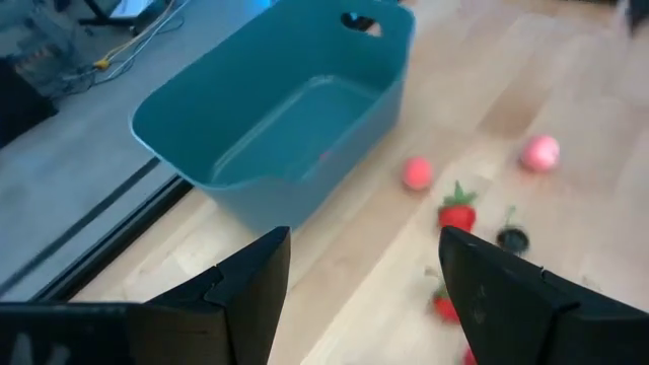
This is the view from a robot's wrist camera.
Relative to the camera, point (75, 160) is deeper than point (225, 275) by 75.8 inches.
Relative to the camera, point (103, 139) is deeper than point (280, 40) by 64.9 inches.
Relative to the camera, point (46, 56) is deeper than point (198, 75) by 87.3 inches.
The distance from the camera to point (589, 264) comes out to 10.8 inches.
Point (198, 75) and point (75, 160) are 84.9 inches apart.
